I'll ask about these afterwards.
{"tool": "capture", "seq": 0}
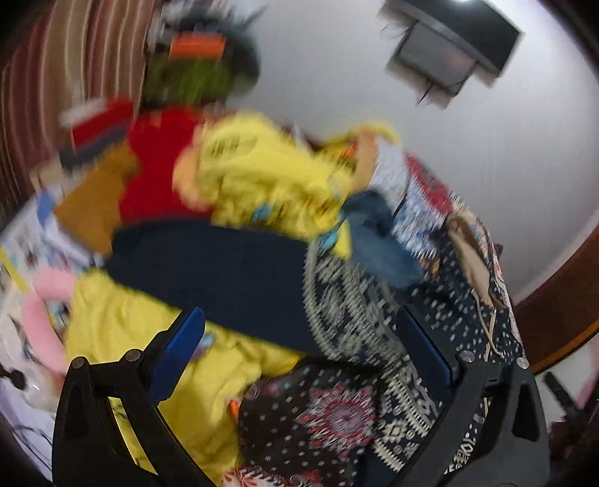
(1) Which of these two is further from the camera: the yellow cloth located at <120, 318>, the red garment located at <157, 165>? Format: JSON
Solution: {"value": "red garment"}
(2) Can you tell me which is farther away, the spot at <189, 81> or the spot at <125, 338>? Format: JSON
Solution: {"value": "spot at <189, 81>"}
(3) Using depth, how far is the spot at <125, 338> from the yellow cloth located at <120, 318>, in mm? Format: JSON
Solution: {"value_mm": 22}
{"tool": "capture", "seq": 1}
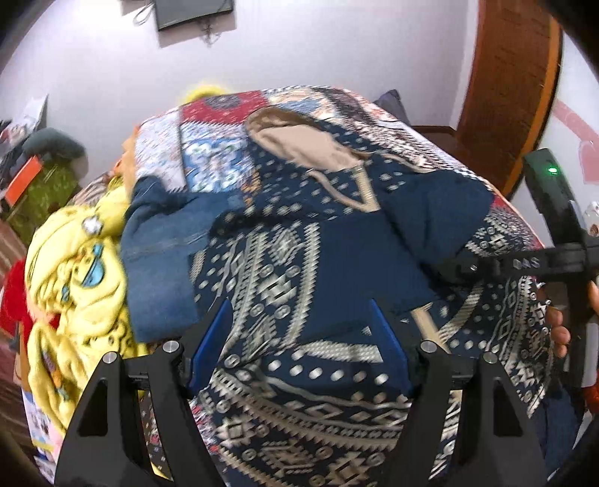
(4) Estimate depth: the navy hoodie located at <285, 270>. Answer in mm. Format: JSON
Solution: {"value_mm": 246}
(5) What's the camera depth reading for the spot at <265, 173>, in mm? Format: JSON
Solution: {"value_mm": 377}
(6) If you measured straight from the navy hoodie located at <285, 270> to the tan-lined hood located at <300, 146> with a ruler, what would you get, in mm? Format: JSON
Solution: {"value_mm": 222}
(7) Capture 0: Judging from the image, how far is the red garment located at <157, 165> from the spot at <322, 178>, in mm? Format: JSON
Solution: {"value_mm": 238}
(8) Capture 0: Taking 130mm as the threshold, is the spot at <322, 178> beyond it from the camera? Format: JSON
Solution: {"value": true}
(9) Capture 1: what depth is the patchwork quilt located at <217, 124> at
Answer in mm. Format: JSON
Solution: {"value_mm": 464}
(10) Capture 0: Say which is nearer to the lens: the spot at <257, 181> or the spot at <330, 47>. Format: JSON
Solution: {"value": "spot at <257, 181>"}
